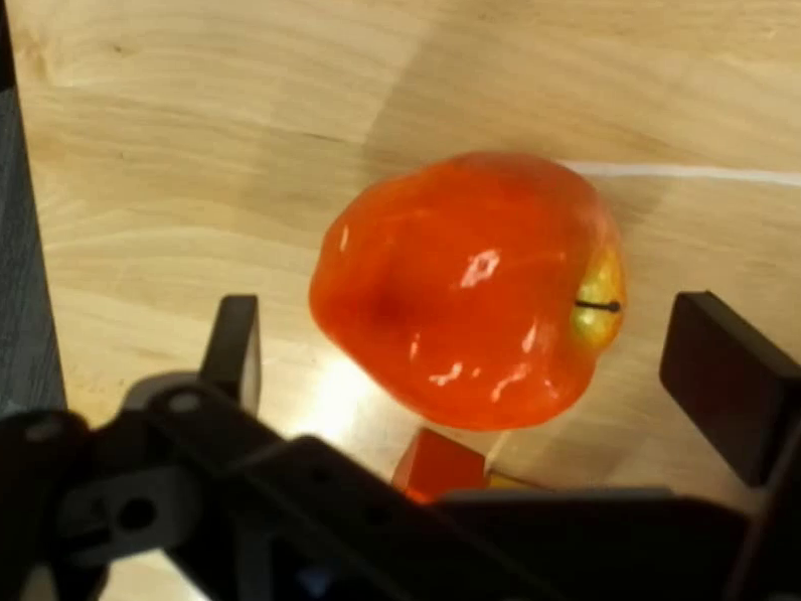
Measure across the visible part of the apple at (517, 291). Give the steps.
True span ≈ 7.3 cm
Opposite edges: (361, 369), (618, 242)
Span in pixels = sqrt((618 - 361)^2 + (369 - 242)^2) = 287 px
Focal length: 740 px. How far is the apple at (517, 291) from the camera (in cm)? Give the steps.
Distance from the camera = focal length * true span / span in pixels = 740 * 7.3 / 287 = 18.8 cm
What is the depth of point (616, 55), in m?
0.204
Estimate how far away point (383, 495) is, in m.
0.086
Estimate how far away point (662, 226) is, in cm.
22.5
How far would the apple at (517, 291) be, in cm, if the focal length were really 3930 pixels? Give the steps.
Distance from the camera = focal length * true span / span in pixels = 3930 * 7.3 / 287 = 100.0 cm
